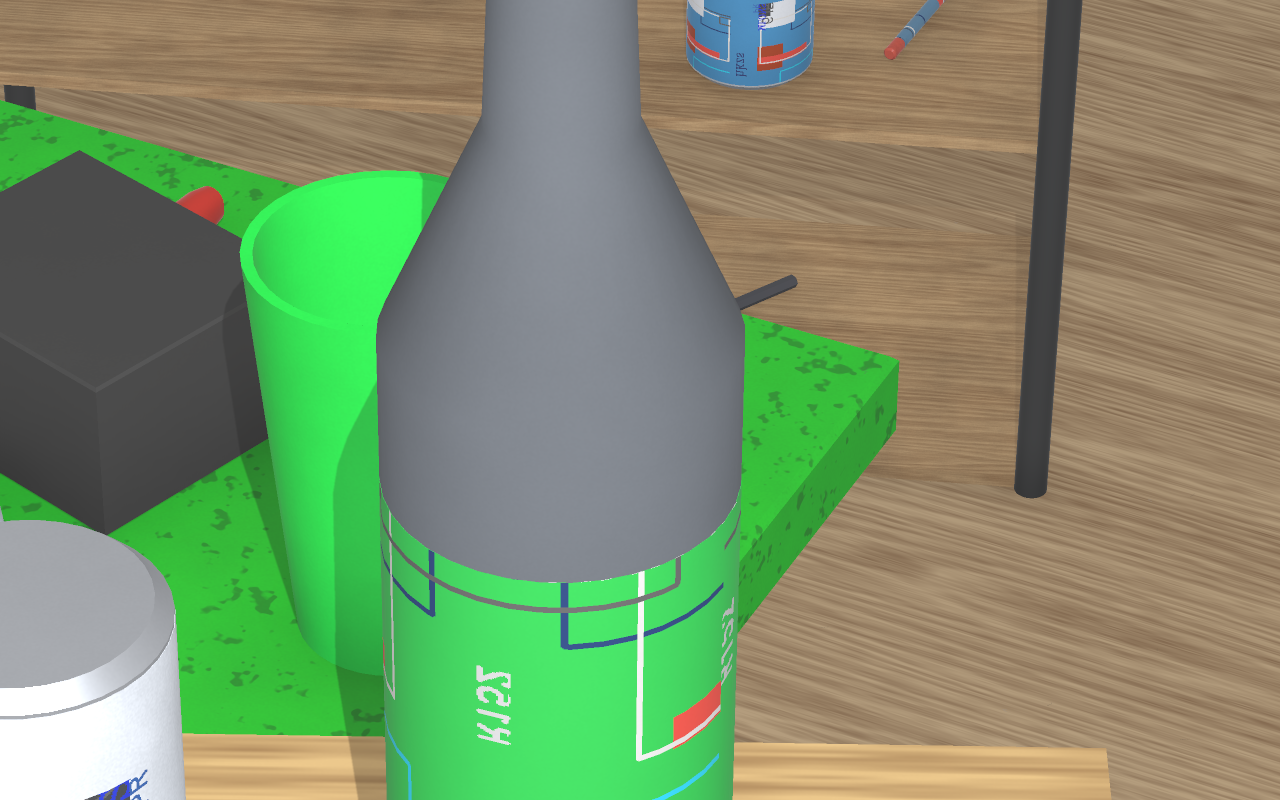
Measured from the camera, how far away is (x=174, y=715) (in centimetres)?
106.1

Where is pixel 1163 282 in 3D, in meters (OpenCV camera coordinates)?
(0.297, -0.067, 2.817)

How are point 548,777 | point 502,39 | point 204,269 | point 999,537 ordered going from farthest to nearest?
point 999,537
point 204,269
point 548,777
point 502,39

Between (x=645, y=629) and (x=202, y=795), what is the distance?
0.200m

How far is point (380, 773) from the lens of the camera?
1.195 metres

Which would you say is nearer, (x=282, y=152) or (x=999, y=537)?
(x=999, y=537)

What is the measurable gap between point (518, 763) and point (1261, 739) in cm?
148.8

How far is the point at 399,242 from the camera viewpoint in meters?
1.220

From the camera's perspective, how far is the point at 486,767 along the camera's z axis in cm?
104.4

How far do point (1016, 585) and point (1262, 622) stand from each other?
0.129m

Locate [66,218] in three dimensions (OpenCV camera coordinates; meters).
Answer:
(-0.151, -0.048, 1.310)

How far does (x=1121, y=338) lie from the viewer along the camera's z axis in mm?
2772

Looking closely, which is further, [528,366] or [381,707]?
[381,707]

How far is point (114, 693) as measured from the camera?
3.391 ft

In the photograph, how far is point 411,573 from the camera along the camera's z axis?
1.030m

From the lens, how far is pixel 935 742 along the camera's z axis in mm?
2483

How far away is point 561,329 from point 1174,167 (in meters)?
1.960
